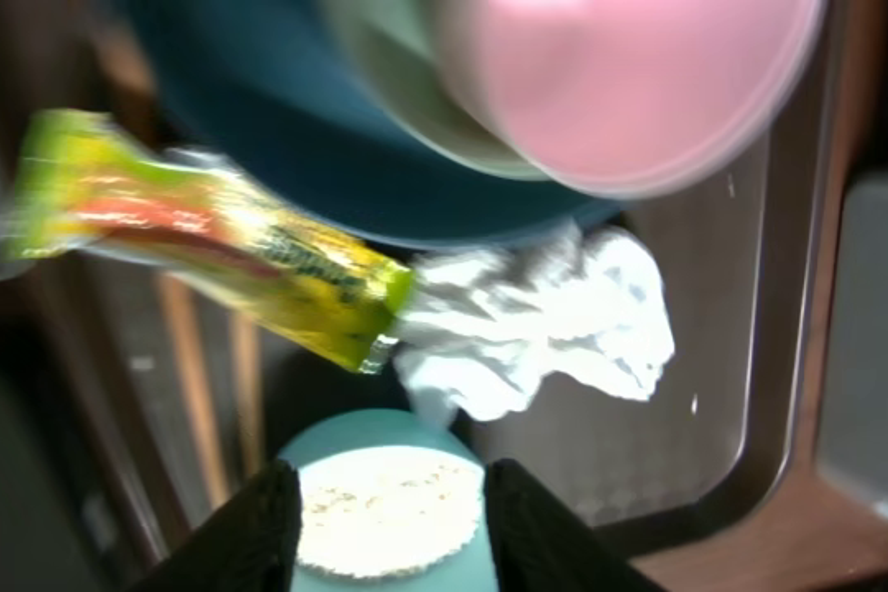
Query: For an observer opposite the camera and looking at it, does the yellow-green snack wrapper at <117, 204> appear to the right of the white tissue at <520, 314>?
Result: yes
Query: Pulling the yellow-green snack wrapper at <117, 204> toward the side edge of the photo it's closest to: left or right?
Result: left
Query: Using the usual image convention with the origin at the top-left corner, which has a smaller row index: the yellow-green snack wrapper at <117, 204> or the white tissue at <520, 314>?
Result: the yellow-green snack wrapper
